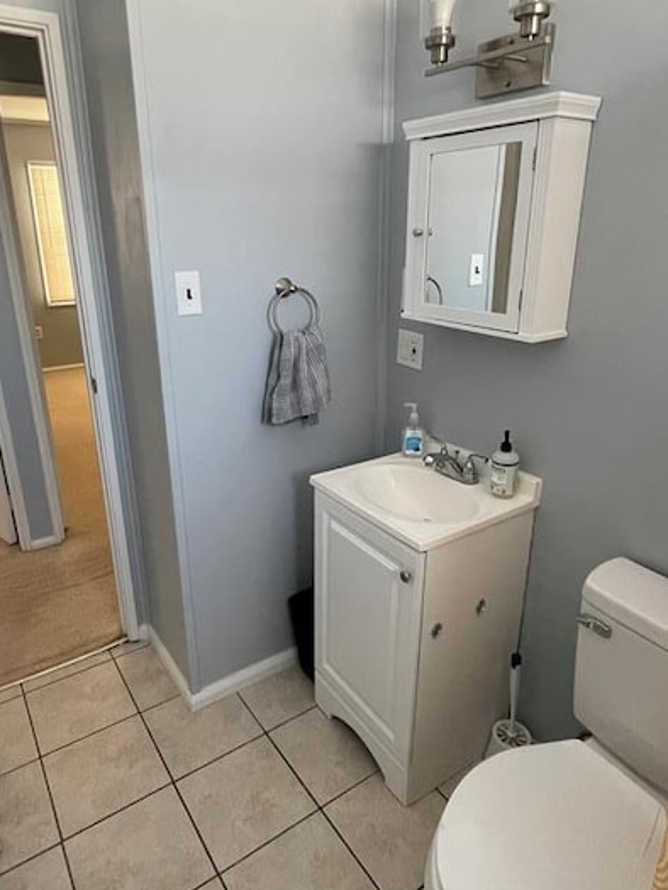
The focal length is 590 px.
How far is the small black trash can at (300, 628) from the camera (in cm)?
201.6
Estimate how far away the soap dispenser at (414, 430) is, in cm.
183.6
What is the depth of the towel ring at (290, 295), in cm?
173.9
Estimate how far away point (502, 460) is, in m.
1.538
